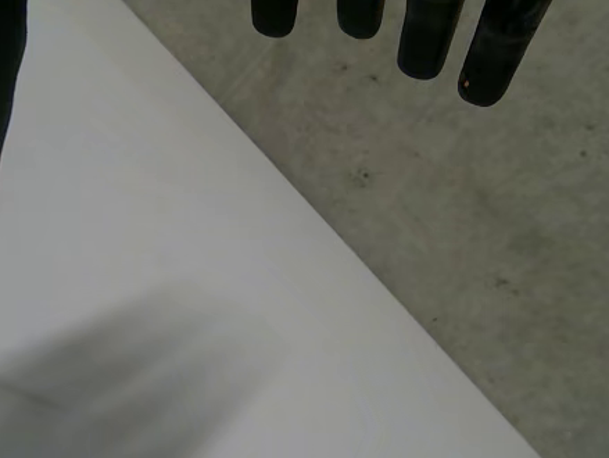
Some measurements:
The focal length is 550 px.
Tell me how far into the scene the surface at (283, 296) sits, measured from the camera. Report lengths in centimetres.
47.7 cm
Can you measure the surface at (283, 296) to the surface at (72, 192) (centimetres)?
20.0 cm
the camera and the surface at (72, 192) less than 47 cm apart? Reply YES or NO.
YES
